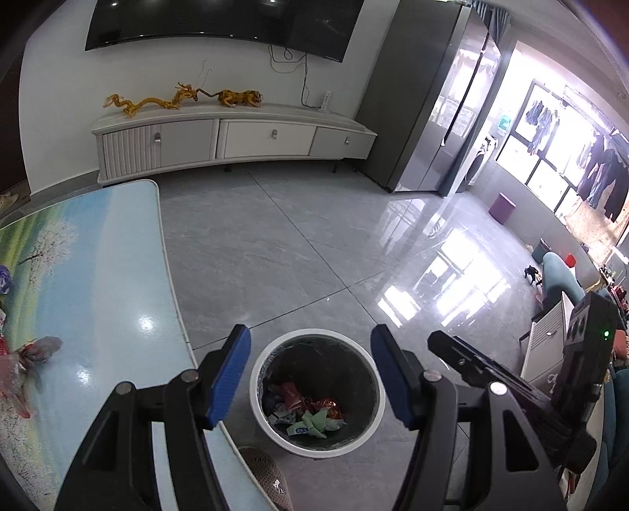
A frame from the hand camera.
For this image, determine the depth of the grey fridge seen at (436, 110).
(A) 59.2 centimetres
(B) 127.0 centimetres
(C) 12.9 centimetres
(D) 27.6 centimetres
B

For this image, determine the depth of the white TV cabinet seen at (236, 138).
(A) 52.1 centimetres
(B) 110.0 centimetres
B

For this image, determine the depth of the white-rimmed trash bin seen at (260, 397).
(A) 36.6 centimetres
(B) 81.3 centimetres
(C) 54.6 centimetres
A

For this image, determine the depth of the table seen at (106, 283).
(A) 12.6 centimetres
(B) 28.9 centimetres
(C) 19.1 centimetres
C

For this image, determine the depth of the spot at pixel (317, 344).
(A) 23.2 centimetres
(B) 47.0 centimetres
B

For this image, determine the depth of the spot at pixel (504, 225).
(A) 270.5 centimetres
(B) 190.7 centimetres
A

